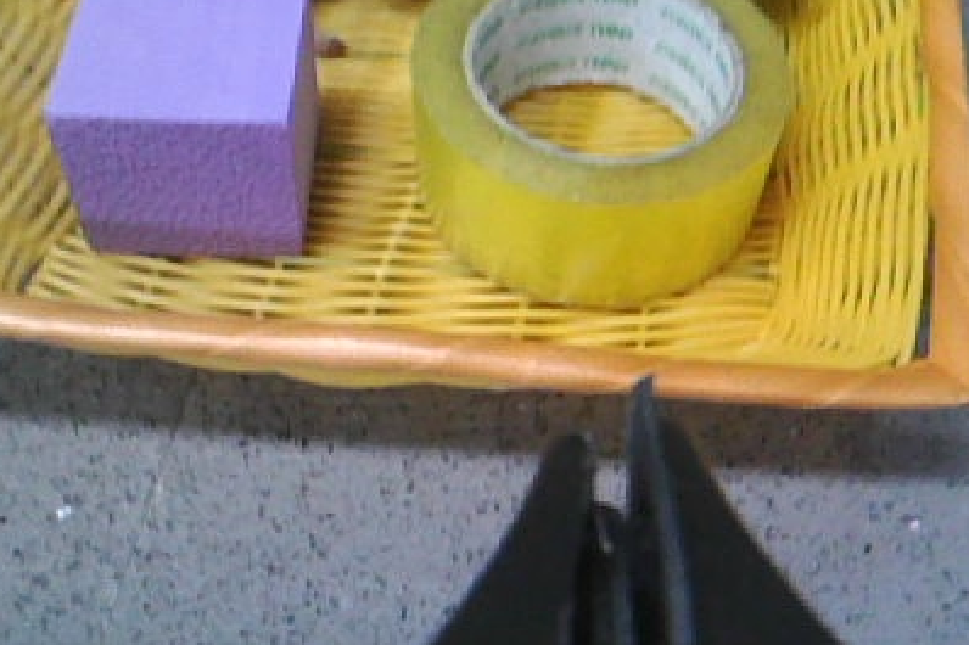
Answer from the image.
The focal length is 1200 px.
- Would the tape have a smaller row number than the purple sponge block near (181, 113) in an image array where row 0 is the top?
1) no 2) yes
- 1) no
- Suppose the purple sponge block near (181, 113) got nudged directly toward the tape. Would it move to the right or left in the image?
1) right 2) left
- 1) right
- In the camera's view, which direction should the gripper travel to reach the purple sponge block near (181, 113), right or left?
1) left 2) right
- 1) left
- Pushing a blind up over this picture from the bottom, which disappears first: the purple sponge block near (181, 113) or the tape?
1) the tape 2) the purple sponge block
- 1) the tape
